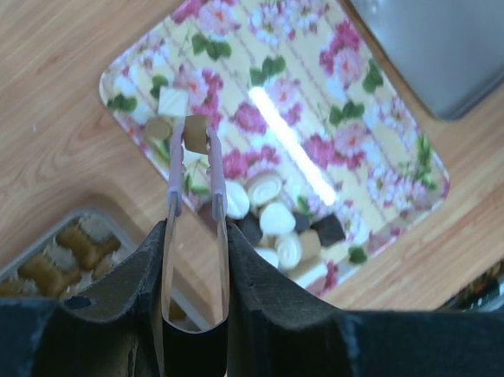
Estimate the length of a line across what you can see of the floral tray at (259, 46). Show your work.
Physical size ~ 29.8 cm
Opposite edges: (182, 4), (380, 251)
Size in the image = sqrt((380 - 182)**2 + (251 - 4)**2) = 317 px
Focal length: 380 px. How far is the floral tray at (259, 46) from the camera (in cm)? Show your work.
Depth = focal length * physical size / size in the image = 380 * 29.8 / 317 = 35.7 cm
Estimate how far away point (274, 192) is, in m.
0.348
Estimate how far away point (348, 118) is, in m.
0.355
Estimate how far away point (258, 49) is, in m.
0.337
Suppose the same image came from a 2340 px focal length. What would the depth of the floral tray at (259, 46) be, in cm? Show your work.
Depth = focal length * physical size / size in the image = 2340 * 29.8 / 317 = 220.0 cm
